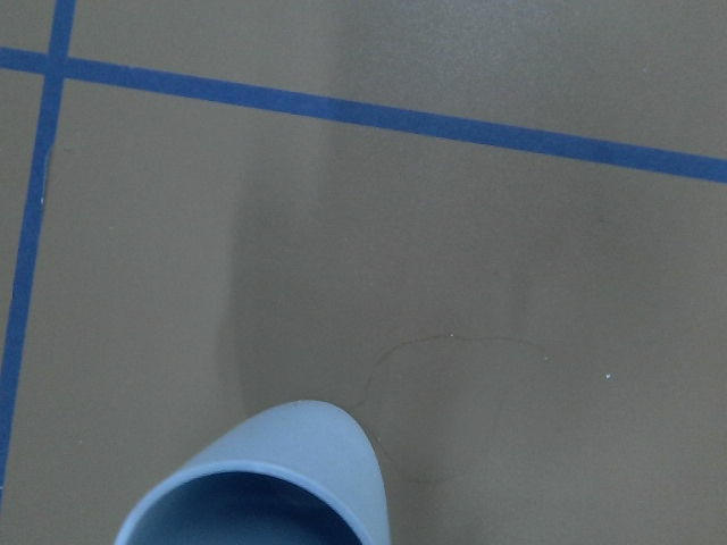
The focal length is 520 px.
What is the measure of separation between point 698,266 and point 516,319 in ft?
0.269

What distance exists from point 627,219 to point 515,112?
6.8cm

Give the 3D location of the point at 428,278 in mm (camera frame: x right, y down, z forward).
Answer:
(29, 4, 238)

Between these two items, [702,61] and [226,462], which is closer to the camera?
[226,462]

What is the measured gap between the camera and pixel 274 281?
0.794ft

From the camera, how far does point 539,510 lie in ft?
0.793

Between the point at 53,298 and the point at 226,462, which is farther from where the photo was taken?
the point at 53,298

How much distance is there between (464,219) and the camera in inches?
9.25

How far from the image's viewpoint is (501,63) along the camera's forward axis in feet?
0.752

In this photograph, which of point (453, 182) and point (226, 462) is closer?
point (226, 462)

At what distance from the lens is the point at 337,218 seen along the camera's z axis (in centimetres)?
23.8

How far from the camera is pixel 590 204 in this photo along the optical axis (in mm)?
231

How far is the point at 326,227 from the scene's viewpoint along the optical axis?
0.239 meters

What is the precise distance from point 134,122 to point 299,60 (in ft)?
0.266

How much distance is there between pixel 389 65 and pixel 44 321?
0.659ft

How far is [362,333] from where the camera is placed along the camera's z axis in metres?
0.241

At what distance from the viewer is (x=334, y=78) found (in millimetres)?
234

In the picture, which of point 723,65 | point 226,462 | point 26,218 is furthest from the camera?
point 26,218

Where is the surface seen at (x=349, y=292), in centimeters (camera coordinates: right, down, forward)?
(-0.7, 1.0, 24.0)

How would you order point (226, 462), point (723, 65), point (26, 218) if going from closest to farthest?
1. point (226, 462)
2. point (723, 65)
3. point (26, 218)

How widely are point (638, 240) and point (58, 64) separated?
0.903 feet

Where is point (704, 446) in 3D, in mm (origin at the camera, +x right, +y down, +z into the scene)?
(154, 79, 235)

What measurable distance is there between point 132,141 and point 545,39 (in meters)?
0.191
